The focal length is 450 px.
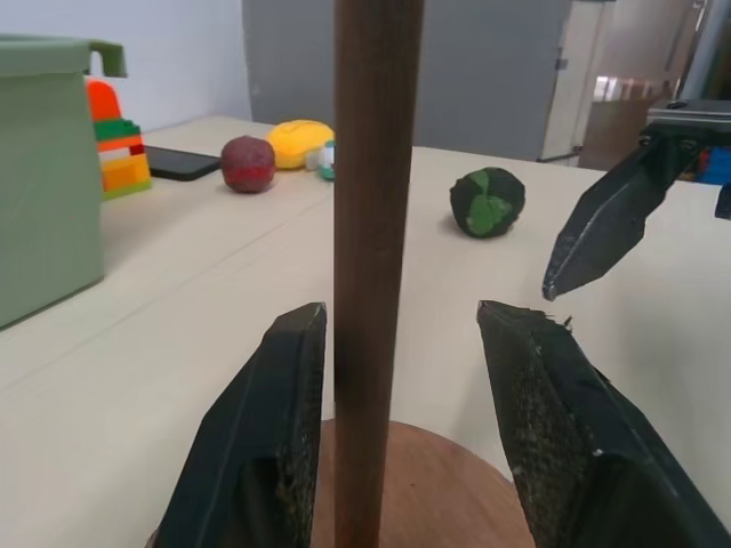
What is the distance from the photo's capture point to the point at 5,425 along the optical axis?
0.22 meters

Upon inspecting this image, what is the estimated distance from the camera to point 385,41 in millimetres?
63

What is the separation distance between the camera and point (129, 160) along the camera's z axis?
1.552 ft

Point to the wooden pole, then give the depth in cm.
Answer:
(376, 227), 7.4 cm

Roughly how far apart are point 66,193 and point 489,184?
0.977 feet

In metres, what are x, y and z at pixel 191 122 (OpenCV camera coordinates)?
(-0.309, -0.269, 0.792)

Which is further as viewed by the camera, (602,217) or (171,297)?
(171,297)

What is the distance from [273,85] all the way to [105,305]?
28.08 inches

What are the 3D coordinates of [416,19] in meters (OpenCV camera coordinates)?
(0.007, -0.036, 0.063)

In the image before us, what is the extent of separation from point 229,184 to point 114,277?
0.597 ft

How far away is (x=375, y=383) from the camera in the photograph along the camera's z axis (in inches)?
3.48

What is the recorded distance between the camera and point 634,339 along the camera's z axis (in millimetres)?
270

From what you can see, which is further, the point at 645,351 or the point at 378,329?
the point at 645,351

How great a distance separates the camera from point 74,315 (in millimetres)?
292

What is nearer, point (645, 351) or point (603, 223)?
point (603, 223)

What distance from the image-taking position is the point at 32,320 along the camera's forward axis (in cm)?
28.8

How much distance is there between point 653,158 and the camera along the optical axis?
0.511 feet

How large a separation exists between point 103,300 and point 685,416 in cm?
35.3
